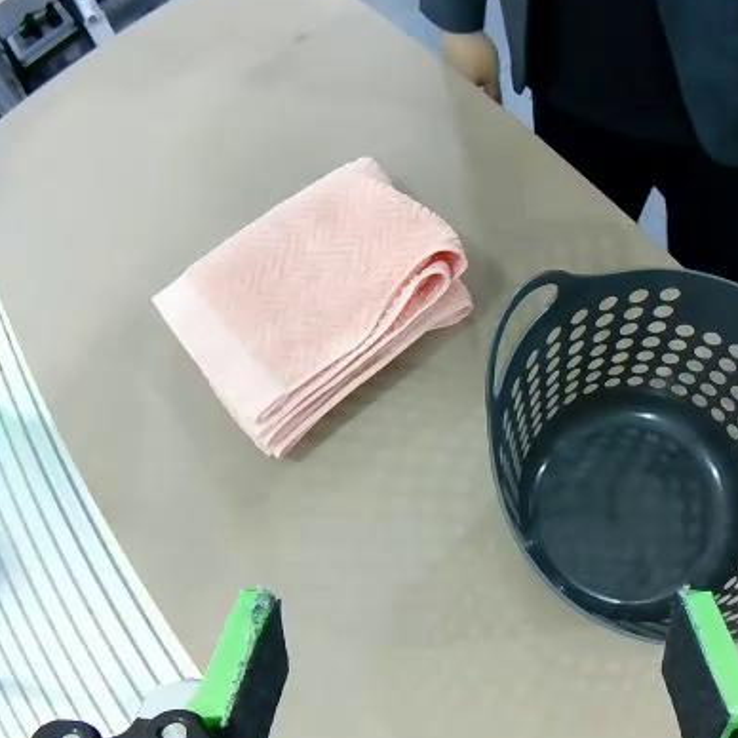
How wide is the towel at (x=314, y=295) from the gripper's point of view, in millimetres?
roughly 245 millimetres
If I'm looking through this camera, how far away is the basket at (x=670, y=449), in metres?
roughly 0.590 metres
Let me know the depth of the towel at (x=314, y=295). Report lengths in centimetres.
roughly 59.7 centimetres
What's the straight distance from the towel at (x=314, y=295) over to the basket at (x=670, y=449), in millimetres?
roughly 343 millimetres
